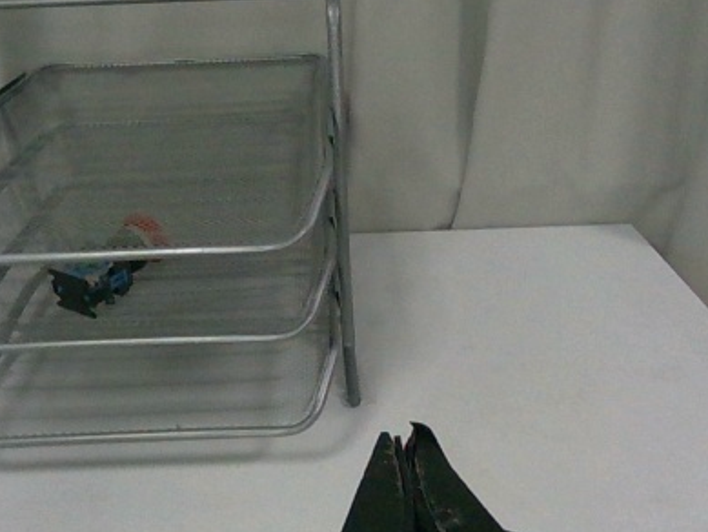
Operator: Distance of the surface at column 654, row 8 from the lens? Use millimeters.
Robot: It's roughly 647 millimeters from the lens.
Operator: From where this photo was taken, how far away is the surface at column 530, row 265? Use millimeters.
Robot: Estimated at 701 millimeters.
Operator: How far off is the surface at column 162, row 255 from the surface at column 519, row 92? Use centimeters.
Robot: About 41.0 centimeters.
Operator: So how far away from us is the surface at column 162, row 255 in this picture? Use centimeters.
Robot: Somewhere near 39.2 centimeters.
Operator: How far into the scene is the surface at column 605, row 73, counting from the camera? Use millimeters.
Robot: Looks like 668 millimeters.
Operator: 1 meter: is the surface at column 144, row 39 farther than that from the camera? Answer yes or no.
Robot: No.
